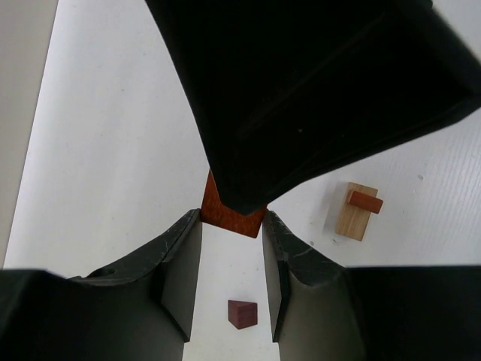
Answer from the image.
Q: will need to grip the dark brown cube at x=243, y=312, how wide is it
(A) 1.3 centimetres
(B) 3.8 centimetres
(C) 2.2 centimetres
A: B
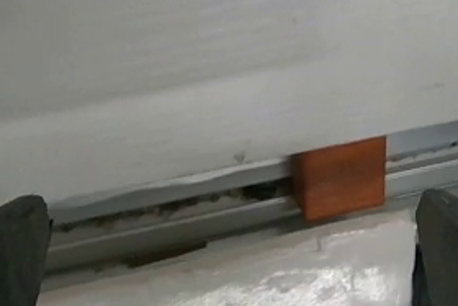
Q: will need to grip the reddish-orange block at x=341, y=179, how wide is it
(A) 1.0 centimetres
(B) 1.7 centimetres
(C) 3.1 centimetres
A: C
